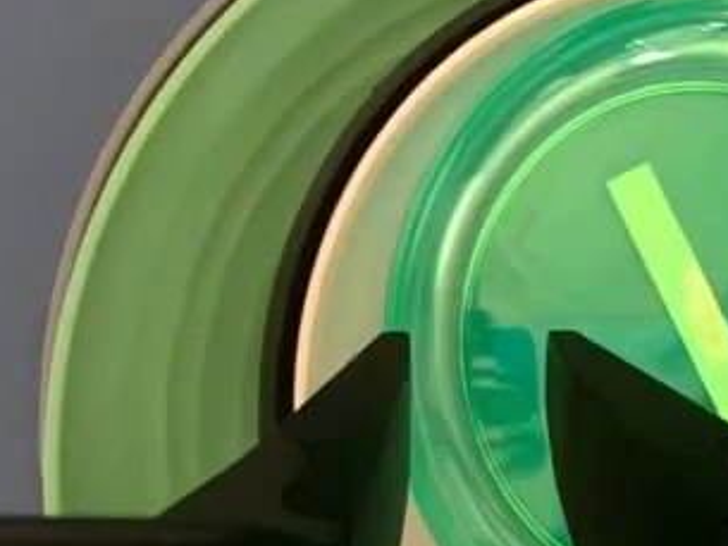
### Which sits closer to the camera, the point at 643,506 or the point at 206,342, in this frame?
Pretty sure it's the point at 643,506.

### What is the depth value of the point at 528,77? [centimeters]
16.5 centimetres, roughly.

### depth from camera for the point at 199,244
[centimeters]
It's about 17.4 centimetres away.

### How far away does the point at 3,191 sit from the point where this was shot? [centimeters]
Around 19.2 centimetres.

